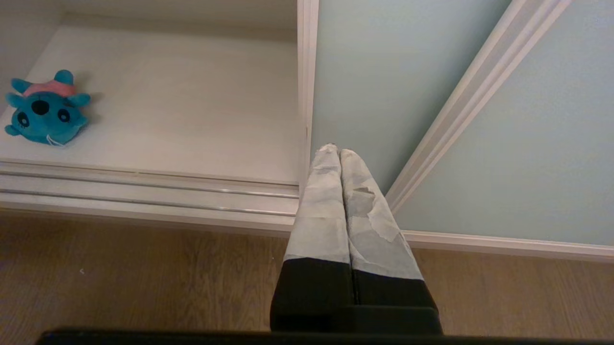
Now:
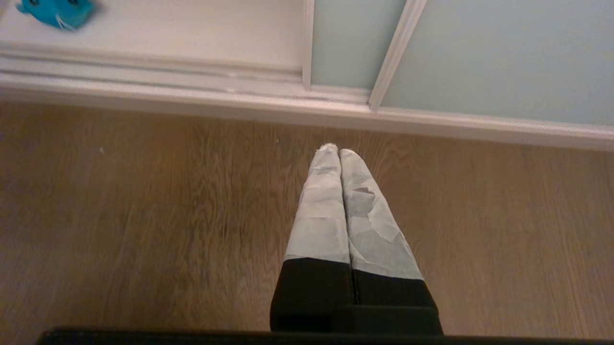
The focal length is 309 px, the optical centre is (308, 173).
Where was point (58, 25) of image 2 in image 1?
[47, 142]
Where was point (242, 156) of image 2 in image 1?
[234, 277]
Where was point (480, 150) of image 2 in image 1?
[491, 264]
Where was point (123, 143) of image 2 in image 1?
[106, 261]
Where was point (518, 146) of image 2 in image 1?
[532, 258]
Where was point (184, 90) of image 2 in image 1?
[174, 208]
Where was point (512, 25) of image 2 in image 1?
[524, 180]
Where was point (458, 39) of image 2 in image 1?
[465, 187]
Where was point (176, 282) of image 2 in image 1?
out of view
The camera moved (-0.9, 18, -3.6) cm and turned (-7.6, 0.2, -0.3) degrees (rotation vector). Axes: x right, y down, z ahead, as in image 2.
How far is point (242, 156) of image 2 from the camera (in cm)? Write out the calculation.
Same point in image 1: (234, 277)
Lens distortion: small
Corrected for the turn = (234, 277) rotated by (7.6, -0.2, 0.3) degrees = (235, 233)
Disparity in y = 233 − 156 = 77 px
Pixels from centre = 233 − 173 = 60 px
Depth = (focal length × move down − pixels from centre × move ahead) ÷ disparity = (309 × 18 − 60 × (-3.6)) ÷ 77 = (5562 − (-216)) ÷ 77 = 5778 ÷ 77 = 75.0 cm
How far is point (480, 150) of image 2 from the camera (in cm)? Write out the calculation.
Same point in image 1: (491, 264)
Lens distortion: small
Corrected for the turn = (491, 264) rotated by (7.6, -0.2, 0.3) degrees = (484, 222)
Disparity in y = 222 − 150 = 72 px
Pixels from centre = 222 − 173 = 49 px
Depth = (focal length × move down − pixels from centre × move ahead) ÷ disparity = (309 × 18 − 49 × (-3.6)) ÷ 72 = (5562 − (-176.4)) ÷ 72 = 5738.4 ÷ 72 = 79.7 cm
